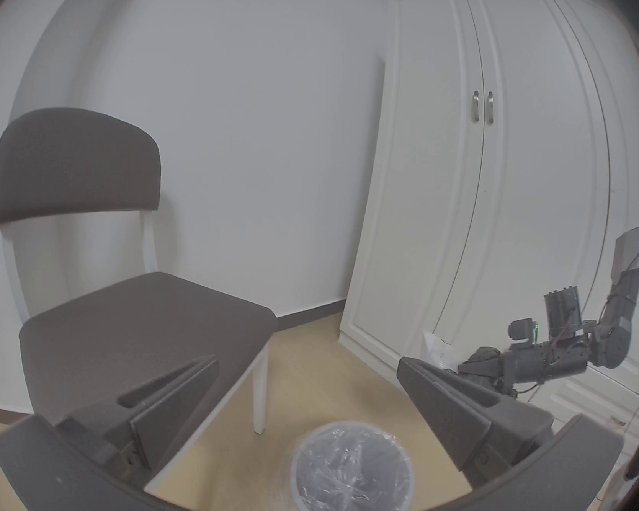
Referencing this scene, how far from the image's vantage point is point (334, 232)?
1008 millimetres

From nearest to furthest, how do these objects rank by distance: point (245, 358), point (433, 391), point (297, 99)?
point (433, 391) → point (245, 358) → point (297, 99)

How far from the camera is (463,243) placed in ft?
1.71

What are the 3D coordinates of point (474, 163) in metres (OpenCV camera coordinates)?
(0.464, -0.275, 0.468)

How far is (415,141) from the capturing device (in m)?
0.60

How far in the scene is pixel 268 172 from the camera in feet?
2.28

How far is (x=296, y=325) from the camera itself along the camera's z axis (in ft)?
3.37

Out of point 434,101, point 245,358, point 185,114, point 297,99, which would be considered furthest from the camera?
point 297,99

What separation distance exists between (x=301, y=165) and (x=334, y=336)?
850mm

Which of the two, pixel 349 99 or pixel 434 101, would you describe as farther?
pixel 349 99

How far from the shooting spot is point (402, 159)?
2.129 feet

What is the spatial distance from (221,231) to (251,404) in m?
0.61

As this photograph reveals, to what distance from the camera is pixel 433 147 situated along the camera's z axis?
1.826 feet

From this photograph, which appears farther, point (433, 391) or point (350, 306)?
point (350, 306)

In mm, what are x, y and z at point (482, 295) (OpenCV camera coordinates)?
(482, 113, 478)

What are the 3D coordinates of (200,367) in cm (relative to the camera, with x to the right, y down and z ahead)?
(-5.4, 5.1, 7.2)

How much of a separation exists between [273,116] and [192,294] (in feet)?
2.19

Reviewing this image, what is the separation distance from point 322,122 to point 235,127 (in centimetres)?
39.0

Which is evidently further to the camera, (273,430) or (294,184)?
(294,184)

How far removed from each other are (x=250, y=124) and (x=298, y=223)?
17.24 inches

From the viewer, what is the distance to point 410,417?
561 millimetres

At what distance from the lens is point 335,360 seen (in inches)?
32.56

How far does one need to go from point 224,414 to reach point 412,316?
71.8cm
